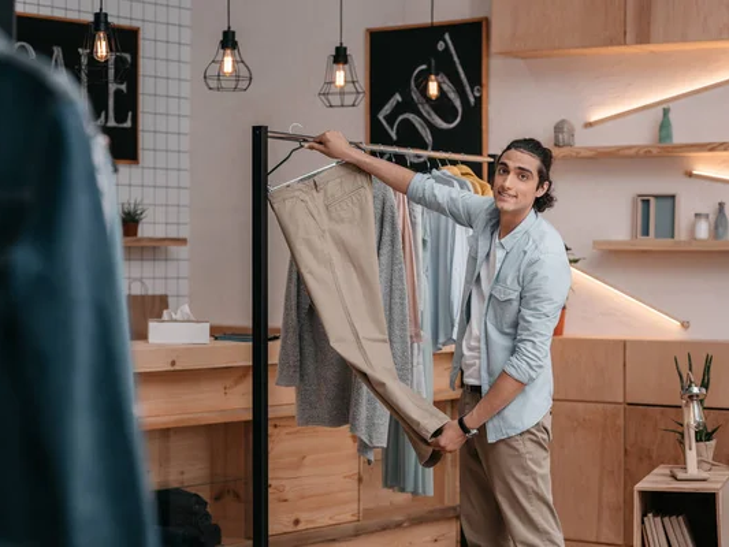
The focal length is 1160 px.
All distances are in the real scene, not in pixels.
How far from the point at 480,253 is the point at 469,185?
0.89 m

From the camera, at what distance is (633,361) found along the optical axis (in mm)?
5848

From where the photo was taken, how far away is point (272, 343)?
461 cm

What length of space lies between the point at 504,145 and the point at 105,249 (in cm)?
562

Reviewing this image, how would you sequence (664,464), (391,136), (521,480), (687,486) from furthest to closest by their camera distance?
(391,136), (664,464), (687,486), (521,480)

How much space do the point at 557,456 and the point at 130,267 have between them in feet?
9.83

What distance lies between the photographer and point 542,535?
3.69 meters

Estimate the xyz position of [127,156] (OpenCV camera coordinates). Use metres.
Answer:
(-1.50, -0.74, 7.30)

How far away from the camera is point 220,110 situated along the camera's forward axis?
7525 millimetres

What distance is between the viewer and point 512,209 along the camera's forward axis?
3695 millimetres

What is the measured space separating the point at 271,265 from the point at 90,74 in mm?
1650

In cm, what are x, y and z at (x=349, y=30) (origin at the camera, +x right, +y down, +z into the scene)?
(-9, -149, 707)

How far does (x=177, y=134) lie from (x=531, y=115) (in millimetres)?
2440

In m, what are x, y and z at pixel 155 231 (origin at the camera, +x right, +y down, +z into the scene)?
(-1.36, -0.27, 7.48)

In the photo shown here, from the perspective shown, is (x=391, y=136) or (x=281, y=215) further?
(x=391, y=136)

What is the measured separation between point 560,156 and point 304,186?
8.98 feet

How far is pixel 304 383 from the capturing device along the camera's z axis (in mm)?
4002

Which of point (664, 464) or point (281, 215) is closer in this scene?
point (281, 215)

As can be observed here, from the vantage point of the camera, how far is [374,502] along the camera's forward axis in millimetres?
5079

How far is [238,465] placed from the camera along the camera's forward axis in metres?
4.39

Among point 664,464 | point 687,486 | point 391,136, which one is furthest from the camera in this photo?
point 391,136

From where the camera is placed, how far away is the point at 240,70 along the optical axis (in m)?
7.50

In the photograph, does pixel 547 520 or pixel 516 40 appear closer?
pixel 547 520
